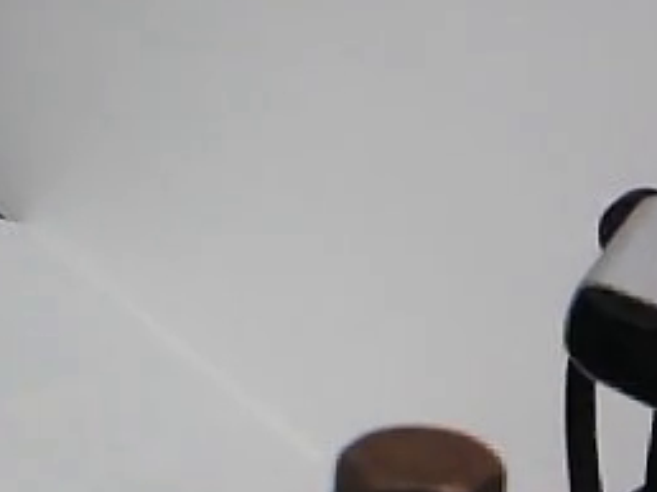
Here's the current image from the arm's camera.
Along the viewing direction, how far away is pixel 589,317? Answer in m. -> approx. 0.188 m
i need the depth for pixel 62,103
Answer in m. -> approx. 0.870 m
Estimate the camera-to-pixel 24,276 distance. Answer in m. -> approx. 0.826 m
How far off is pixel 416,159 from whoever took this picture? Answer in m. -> approx. 0.763 m
